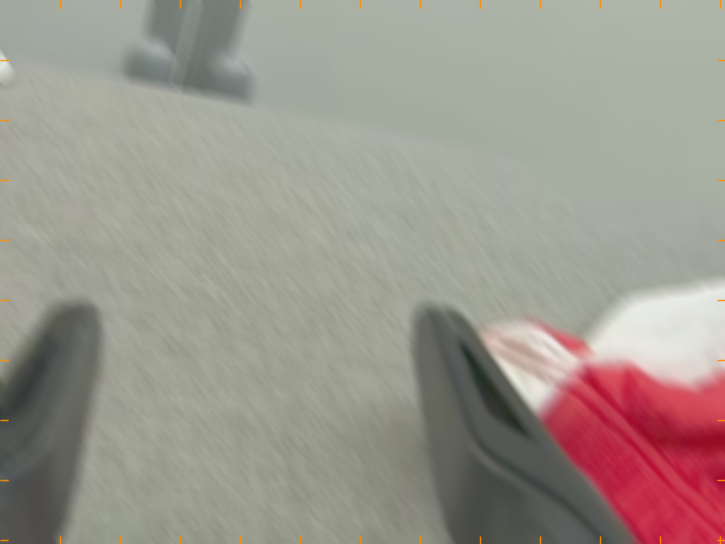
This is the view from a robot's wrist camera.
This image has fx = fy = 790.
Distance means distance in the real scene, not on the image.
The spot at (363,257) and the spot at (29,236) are 0.11 m apart.
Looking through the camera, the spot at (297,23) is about 0.66 m away.
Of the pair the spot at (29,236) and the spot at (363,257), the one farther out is the spot at (363,257).
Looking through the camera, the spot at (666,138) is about 0.86 m away.
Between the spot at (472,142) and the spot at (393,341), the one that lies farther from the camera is the spot at (472,142).
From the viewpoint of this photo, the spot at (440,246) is 0.29 m away.
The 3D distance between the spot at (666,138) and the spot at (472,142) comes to 0.21 m.
